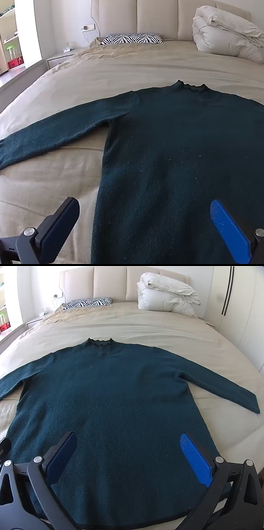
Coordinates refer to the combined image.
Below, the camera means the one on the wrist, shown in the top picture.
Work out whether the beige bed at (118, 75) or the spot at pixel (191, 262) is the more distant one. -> the beige bed at (118, 75)
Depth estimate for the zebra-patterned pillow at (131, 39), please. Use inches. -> 54.3 inches
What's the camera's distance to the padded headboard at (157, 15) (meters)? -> 1.376 meters
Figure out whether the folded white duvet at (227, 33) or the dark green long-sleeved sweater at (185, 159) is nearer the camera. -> the dark green long-sleeved sweater
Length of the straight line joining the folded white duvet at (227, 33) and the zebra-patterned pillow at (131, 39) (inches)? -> 34.9 inches
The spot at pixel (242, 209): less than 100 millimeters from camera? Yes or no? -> no
